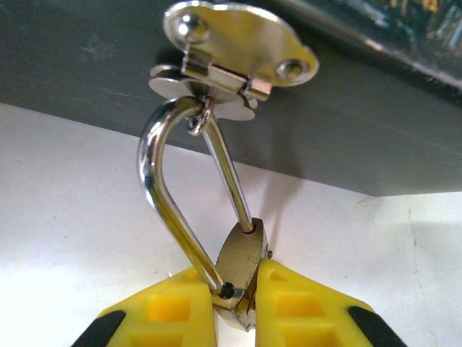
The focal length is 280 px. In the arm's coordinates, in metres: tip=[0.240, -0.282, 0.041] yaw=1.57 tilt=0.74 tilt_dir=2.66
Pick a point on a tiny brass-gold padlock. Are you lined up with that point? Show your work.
Tiny brass-gold padlock: pixel (244, 254)
Going straight down, the gripper lands at: (236, 277)
Offset right in the image ≈ 0.004 m
Offset up in the image ≈ 0.007 m
Image right, in the arm's axes = (cos(yaw), sin(yaw)) = (cos(1.57), sin(1.57)) = (0.001, 1.000)
Image up, in the arm's axes = (-sin(yaw), cos(yaw)) = (-1.000, 0.001)
Move = offset right · image right + offset up · image up = 0.004 · (0.001, 1.000) + 0.007 · (-1.000, 0.001) = (-0.007, 0.004) m
Goal = tip + move = (0.240, -0.282) + (-0.007, 0.004) = (0.233, -0.278) m
Distance to move = √((-0.007)² + 0.004²) = 0.008 m
Lined up (within 0.02 m)? 0.008 < 0.02, so yes
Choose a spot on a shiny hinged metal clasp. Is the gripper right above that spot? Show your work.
Shiny hinged metal clasp: pixel (239, 53)
Going straight down, the gripper lands at: (236, 277)
Offset right in the image ≈ -0.018 m
Offset up in the image ≈ 0.047 m
Image right, in the arm's axes = (cos(yaw), sin(yaw)) = (cos(1.57), sin(1.57)) = (0.001, 1.000)
Image up, in the arm's axes = (-sin(yaw), cos(yaw)) = (-1.000, 0.001)
Move = offset right · image right + offset up · image up = -0.018 · (0.001, 1.000) + 0.047 · (-1.000, 0.001) = (-0.047, -0.018) m
Goal = tip + move = (0.240, -0.282) + (-0.047, -0.018) = (0.193, -0.300) m
Distance to move = √((-0.047)² + (-0.018)²) = 0.050 m
Lined up (within 0.02 m)? 0.050 ≥ 0.02, so no
